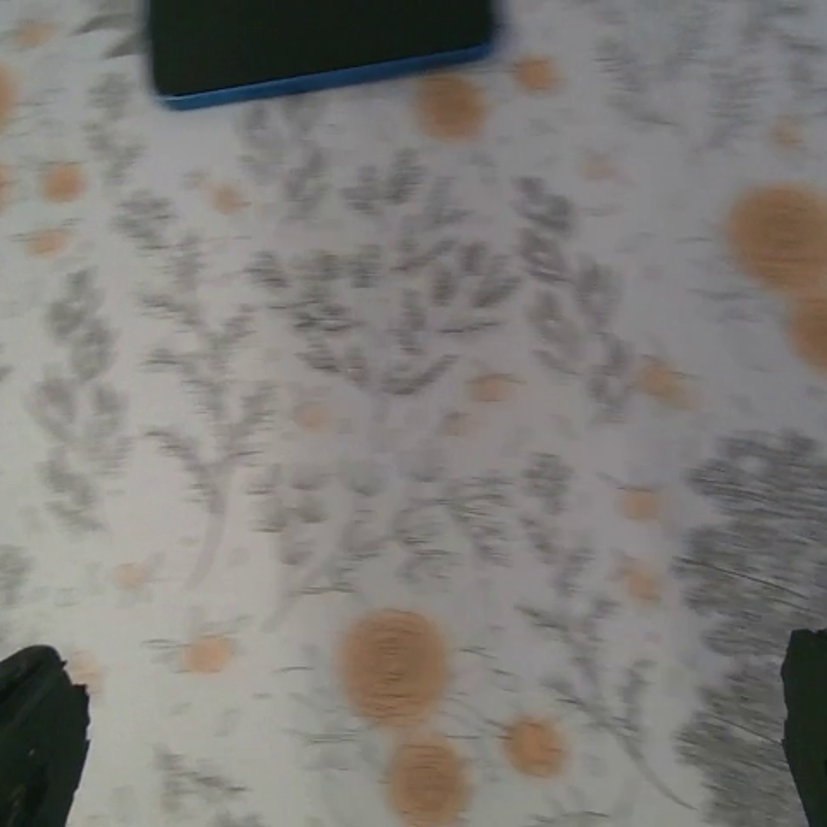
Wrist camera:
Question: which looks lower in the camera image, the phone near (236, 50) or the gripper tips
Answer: the gripper tips

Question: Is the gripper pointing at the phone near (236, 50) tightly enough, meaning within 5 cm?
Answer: no

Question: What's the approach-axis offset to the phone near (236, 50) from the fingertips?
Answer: approximately 26.7 cm

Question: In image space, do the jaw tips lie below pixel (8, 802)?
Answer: no

